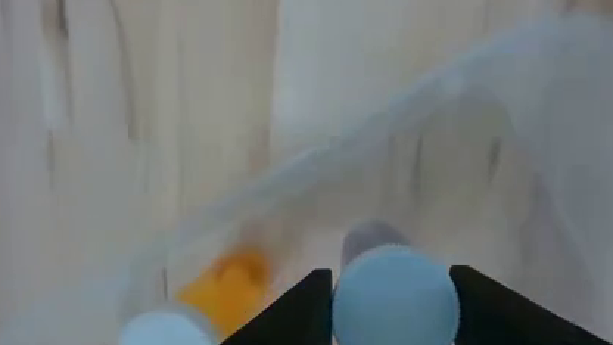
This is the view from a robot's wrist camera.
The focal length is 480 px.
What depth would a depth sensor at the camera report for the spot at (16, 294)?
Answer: 0.206 meters
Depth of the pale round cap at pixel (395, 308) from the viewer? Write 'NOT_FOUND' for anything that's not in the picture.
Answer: 0.090 meters
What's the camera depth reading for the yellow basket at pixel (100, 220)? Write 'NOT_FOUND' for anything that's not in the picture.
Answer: NOT_FOUND
